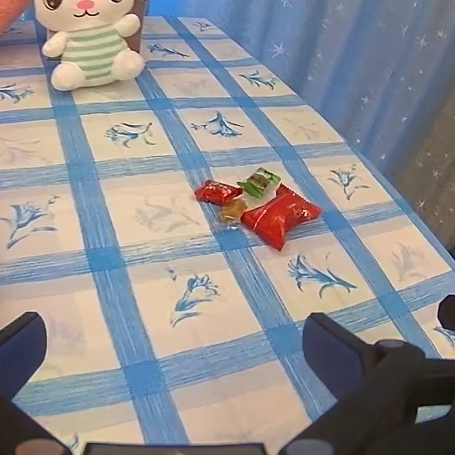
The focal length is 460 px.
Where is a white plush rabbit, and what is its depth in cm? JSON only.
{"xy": [90, 13], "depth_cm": 50.4}
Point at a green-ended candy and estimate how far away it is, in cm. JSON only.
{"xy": [260, 181], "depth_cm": 46.8}
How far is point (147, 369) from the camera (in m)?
0.311
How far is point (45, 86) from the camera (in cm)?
55.9
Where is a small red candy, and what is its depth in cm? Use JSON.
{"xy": [215, 190], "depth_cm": 44.3}
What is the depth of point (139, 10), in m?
0.598
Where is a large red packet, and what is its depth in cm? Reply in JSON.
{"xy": [280, 214], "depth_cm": 41.4}
